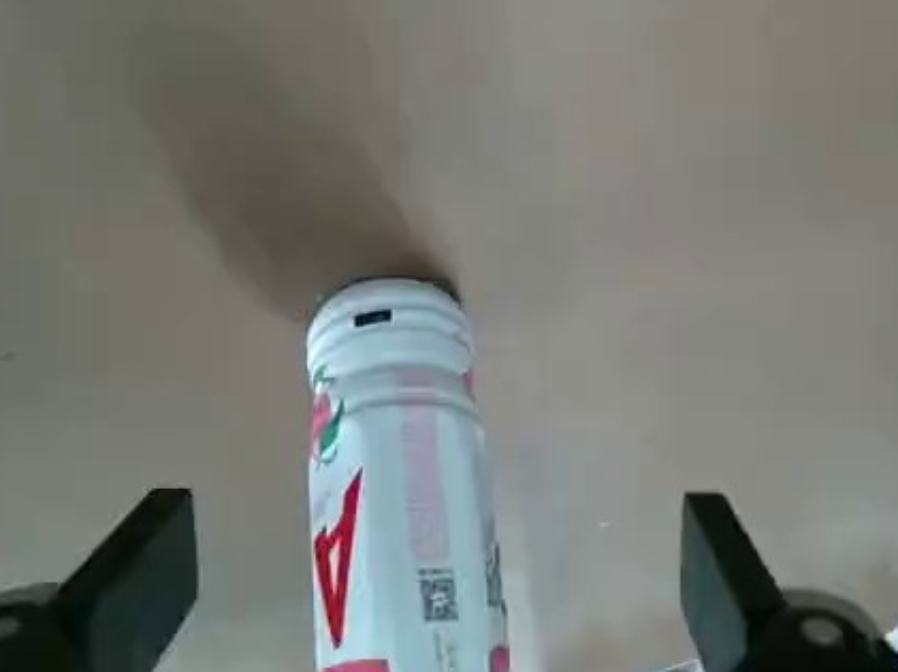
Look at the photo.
To be in line with the white bottle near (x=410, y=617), the fingertips should slide 1.7 cm left.
The white bottle lies ahead of the gripper tips, along the gripper axis, by 8.5 cm.
Looking through the wrist camera, the vertical separation between the gripper's forward line and the white bottle is 7.7 cm down.
